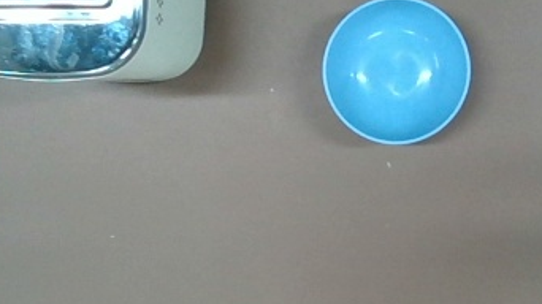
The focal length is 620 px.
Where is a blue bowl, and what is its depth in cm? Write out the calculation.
Pixel: (396, 54)
Edges: (324, 70), (469, 70)
Span in the image = 469 - 324 = 145 px
Physical span ≈ 13.8 cm
Depth = focal length × physical span / span in the image = 620 × 13.8 / 145 = 59.0 cm
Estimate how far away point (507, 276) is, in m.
0.633
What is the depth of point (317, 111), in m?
0.621
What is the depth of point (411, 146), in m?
0.624
